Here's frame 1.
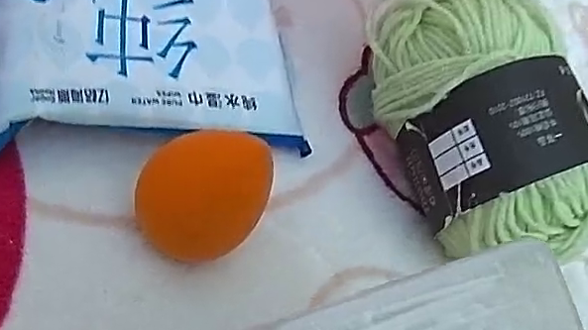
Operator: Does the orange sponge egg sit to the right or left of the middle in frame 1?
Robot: left
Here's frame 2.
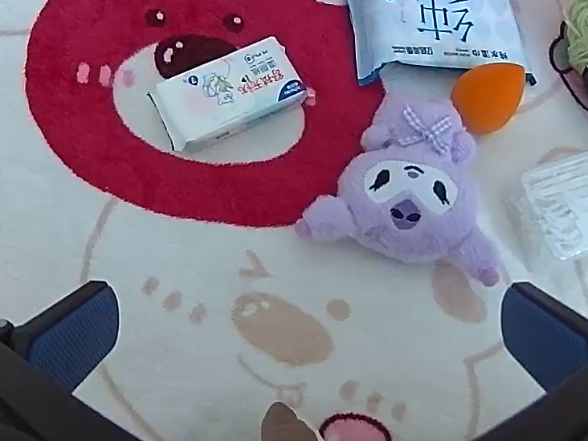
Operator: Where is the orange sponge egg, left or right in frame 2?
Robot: right
